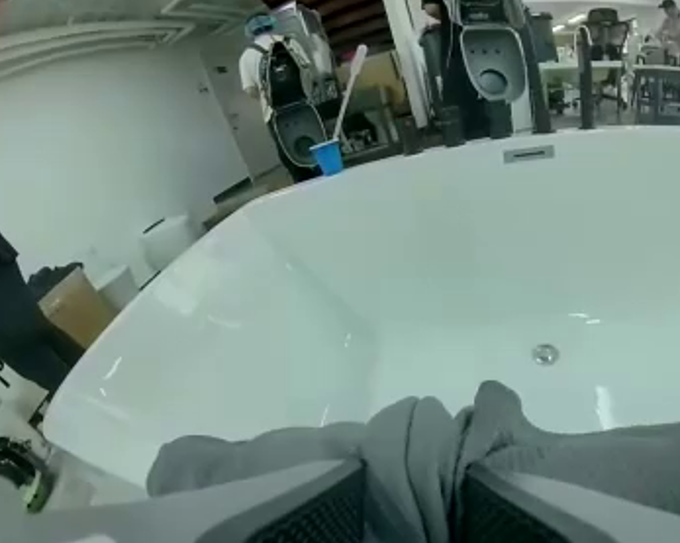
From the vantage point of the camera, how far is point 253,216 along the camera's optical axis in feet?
2.722

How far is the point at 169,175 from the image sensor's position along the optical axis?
342.3 cm

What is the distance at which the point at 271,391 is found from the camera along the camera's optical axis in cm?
65.3

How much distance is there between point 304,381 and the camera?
727mm

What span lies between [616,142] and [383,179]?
0.533 meters

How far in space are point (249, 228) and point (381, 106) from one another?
2074mm

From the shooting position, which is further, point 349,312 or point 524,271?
point 349,312

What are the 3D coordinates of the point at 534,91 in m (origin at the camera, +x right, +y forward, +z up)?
(0.374, 0.495, 0.397)

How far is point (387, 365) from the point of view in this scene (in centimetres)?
79.0

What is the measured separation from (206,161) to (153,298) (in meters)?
4.001

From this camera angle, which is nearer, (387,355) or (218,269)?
(218,269)

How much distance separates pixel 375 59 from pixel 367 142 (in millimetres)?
839

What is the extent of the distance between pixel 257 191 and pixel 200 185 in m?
0.885

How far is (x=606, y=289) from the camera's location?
55.2 centimetres

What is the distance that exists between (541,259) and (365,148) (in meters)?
2.600

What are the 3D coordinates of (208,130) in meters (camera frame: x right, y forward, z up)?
(-1.843, 4.009, 1.936)

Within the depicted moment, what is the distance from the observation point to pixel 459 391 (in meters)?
0.634

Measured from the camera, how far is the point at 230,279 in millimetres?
695

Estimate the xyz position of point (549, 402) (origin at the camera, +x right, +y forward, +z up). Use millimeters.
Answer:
(453, 499, -285)

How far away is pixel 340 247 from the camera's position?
2.585 feet

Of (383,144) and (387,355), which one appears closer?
(387,355)
